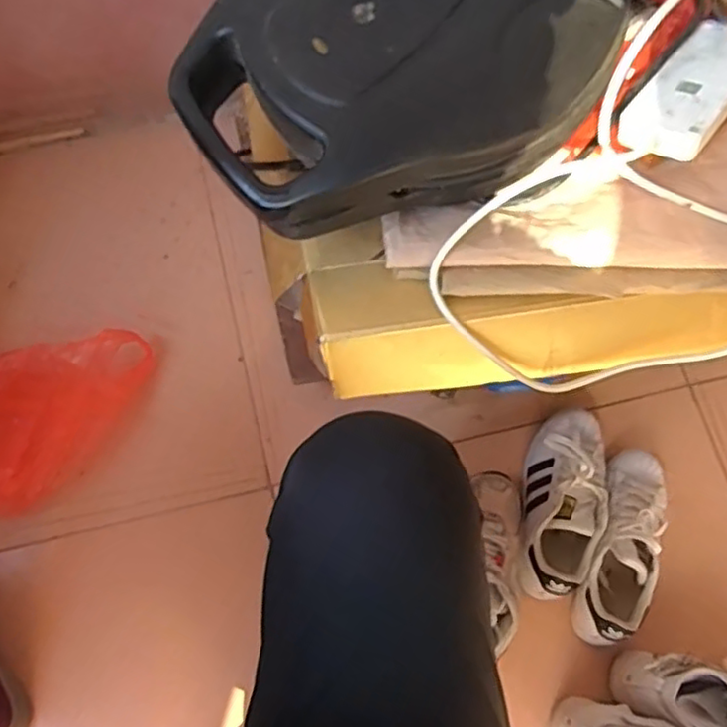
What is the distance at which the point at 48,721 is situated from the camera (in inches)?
30.04

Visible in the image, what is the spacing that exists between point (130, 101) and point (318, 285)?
564mm

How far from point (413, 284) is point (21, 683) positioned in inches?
27.07

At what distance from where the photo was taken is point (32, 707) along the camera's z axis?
0.763 m

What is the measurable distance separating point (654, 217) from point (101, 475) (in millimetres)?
711

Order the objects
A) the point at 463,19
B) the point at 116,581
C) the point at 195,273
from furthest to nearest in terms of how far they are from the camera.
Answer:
the point at 195,273 → the point at 116,581 → the point at 463,19

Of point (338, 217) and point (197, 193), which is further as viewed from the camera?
point (197, 193)

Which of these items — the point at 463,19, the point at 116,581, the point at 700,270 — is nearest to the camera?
the point at 463,19

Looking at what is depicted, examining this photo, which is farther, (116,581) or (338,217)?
(116,581)

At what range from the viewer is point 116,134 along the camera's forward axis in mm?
1022

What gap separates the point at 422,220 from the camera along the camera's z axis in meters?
0.649

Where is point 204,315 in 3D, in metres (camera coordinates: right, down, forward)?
(-0.232, -0.070, 0.939)

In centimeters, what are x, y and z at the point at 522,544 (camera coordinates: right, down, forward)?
(19.5, 22.3, 79.9)

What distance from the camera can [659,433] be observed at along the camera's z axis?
36.27 inches

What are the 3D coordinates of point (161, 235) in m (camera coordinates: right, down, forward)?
(-0.302, -0.191, 0.966)

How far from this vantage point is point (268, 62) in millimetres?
578

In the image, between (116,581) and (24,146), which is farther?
(24,146)

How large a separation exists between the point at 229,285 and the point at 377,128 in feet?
1.492

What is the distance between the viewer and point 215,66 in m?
0.619

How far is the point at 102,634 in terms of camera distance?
0.809 metres

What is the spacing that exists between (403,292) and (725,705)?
1.837ft

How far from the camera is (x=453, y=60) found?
1.851 feet

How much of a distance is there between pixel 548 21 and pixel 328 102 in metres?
0.193
